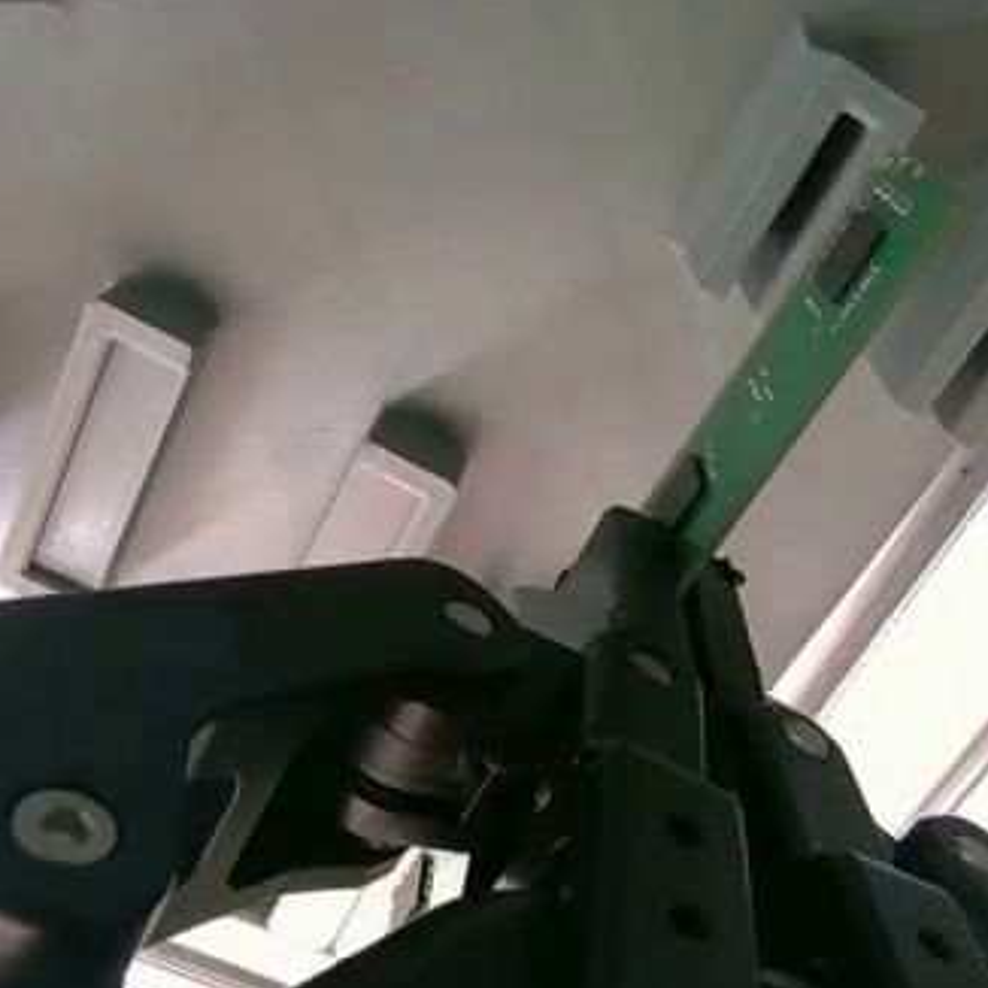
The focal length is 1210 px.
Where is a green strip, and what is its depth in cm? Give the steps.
Pixel: (837, 304)
Opposite edges: (677, 536), (927, 175)
Apparent size = sqrt((927 - 677)^2 + (536 - 175)^2) = 439 px
Actual size ≈ 5.4 cm
Depth = focal length * actual size / apparent size = 1210 * 5.4 / 439 = 14.9 cm
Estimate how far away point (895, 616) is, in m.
0.232
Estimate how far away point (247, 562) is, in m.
0.220
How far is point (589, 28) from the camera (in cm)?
17.6
